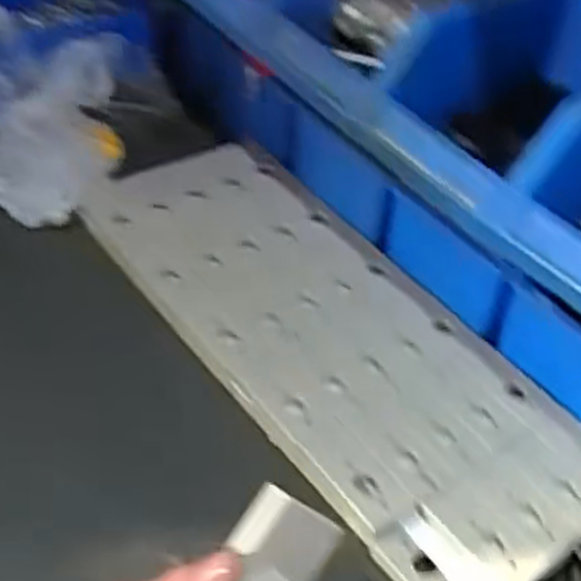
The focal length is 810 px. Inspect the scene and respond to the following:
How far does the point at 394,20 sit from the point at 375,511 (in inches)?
16.96

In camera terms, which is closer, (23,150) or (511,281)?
(511,281)

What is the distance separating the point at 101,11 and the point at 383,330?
0.514m

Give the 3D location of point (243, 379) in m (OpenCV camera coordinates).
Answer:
(-0.038, 0.076, 0.671)

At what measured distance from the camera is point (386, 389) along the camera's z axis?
26.82 inches

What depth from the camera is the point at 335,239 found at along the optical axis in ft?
2.700

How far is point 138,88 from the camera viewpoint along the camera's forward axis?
926 millimetres

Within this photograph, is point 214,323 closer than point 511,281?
No

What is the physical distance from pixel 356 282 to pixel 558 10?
0.301m

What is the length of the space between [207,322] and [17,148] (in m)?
0.240

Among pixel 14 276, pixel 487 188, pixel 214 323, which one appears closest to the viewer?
pixel 487 188

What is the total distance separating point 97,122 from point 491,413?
467 millimetres

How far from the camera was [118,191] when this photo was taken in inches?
33.43

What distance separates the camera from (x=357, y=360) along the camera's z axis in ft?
2.287

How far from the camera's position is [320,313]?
0.743 meters

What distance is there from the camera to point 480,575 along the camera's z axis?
0.550 metres

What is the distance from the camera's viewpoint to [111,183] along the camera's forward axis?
0.846 m

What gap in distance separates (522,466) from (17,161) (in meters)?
0.531

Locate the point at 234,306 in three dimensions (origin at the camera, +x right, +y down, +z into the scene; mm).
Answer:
(-48, 16, 727)

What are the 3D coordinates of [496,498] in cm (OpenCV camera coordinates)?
(15.9, 16.1, 59.6)

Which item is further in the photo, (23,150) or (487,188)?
(23,150)

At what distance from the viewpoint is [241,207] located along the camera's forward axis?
2.761ft

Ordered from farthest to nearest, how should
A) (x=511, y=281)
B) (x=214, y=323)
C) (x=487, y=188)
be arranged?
(x=214, y=323) → (x=511, y=281) → (x=487, y=188)
